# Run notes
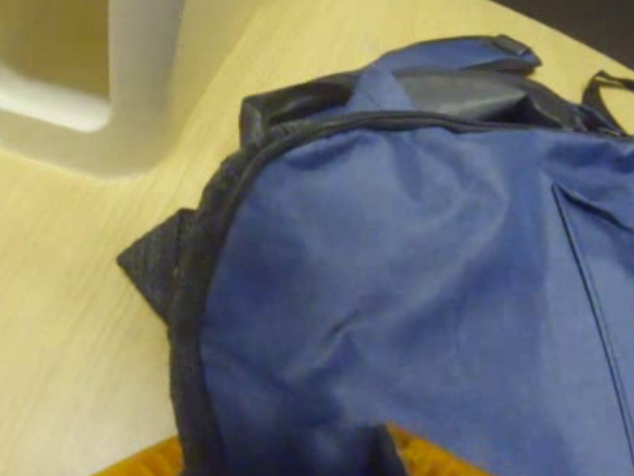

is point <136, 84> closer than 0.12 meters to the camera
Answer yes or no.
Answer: no
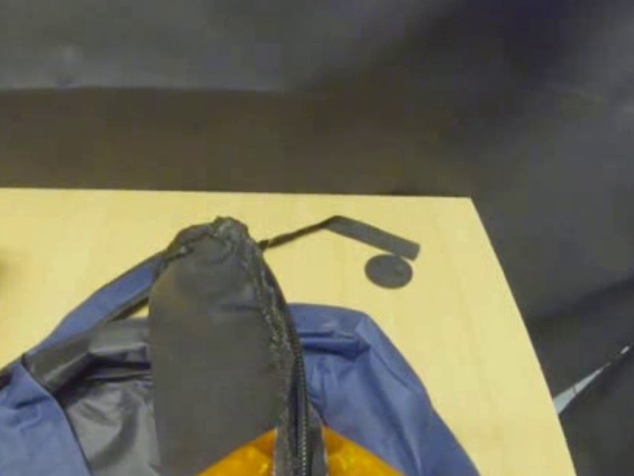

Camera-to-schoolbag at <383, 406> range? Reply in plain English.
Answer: From the look of it, the schoolbag at <383, 406> is 0.390 meters from the camera.
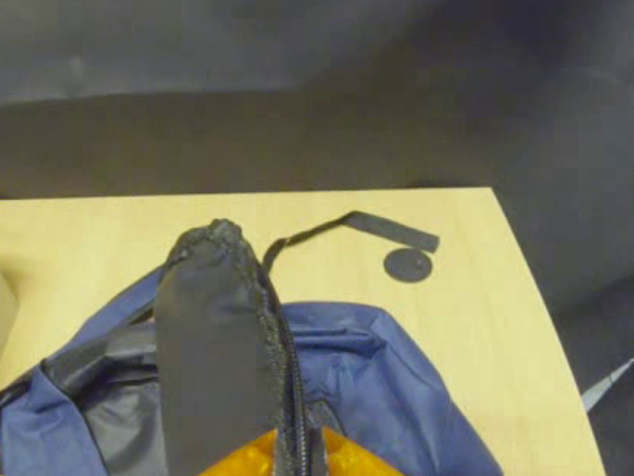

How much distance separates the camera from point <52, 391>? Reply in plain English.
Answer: The depth of point <52, 391> is 0.401 meters.
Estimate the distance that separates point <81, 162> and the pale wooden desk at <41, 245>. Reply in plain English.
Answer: Going straight from point <81, 162> to the pale wooden desk at <41, 245> covers 0.148 meters.
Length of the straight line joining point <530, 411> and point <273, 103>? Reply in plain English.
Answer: Point <273, 103> lies at a distance from point <530, 411> of about 0.474 meters.
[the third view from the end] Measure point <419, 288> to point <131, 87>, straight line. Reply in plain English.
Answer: Measured point to point, point <419, 288> and point <131, 87> are 0.171 meters apart.
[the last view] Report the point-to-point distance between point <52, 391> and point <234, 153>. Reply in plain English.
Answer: Going straight from point <52, 391> to point <234, 153> covers 0.408 meters.
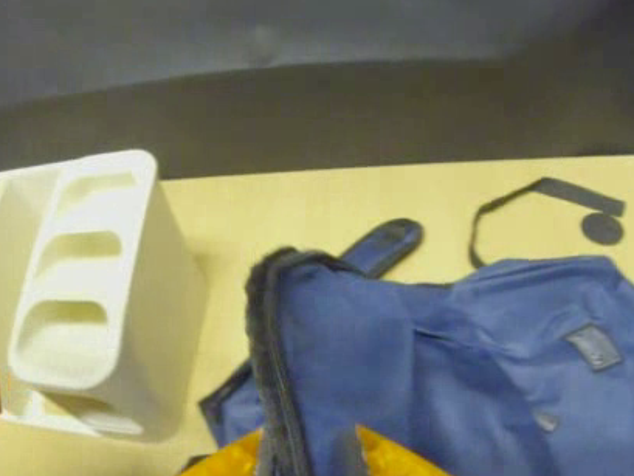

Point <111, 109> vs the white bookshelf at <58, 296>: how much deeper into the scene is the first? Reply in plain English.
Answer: In this image, point <111, 109> is behind the white bookshelf at <58, 296> by roughly 0.317 meters.
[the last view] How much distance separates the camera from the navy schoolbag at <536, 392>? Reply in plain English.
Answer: The navy schoolbag at <536, 392> has a depth from the camera of 0.370 meters.
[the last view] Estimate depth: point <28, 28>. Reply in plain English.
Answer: The camera sees point <28, 28> at a depth of 0.595 meters.
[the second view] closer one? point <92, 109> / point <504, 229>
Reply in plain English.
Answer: Comparing point <92, 109> with point <504, 229>, the nearer to the camera is point <92, 109>.
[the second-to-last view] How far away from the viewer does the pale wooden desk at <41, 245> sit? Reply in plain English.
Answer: The estimated depth of the pale wooden desk at <41, 245> from the camera is 0.651 meters.
